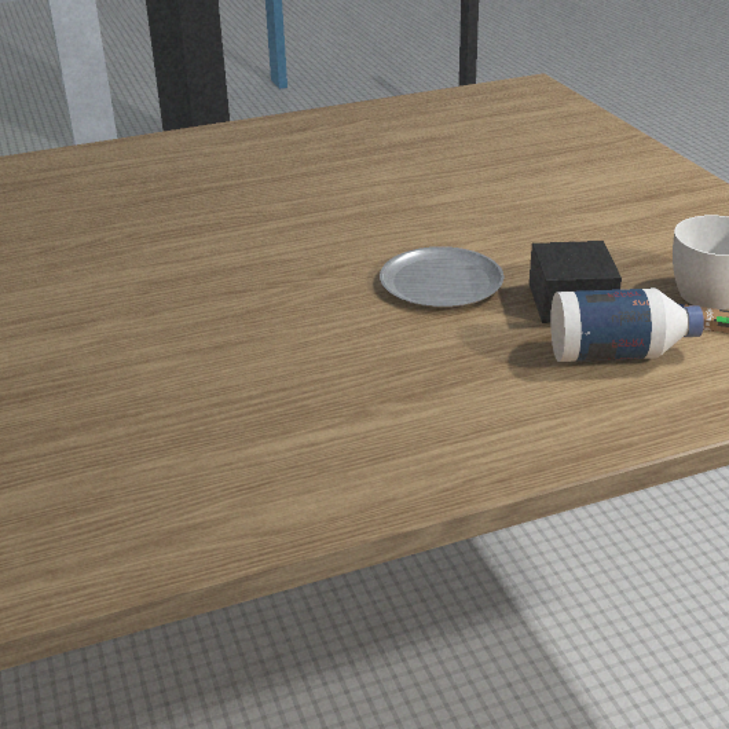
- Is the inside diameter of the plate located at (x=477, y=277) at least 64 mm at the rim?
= yes
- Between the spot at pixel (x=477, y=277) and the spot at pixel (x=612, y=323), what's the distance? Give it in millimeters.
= 221
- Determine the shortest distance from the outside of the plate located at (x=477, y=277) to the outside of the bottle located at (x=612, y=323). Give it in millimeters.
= 91
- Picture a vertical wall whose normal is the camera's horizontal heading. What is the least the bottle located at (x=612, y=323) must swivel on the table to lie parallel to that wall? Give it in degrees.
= 2
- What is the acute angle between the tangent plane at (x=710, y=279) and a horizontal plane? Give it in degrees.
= 81
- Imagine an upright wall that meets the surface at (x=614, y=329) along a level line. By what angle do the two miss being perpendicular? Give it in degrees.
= 66
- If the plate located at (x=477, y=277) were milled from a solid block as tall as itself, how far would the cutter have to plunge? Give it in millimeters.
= 7
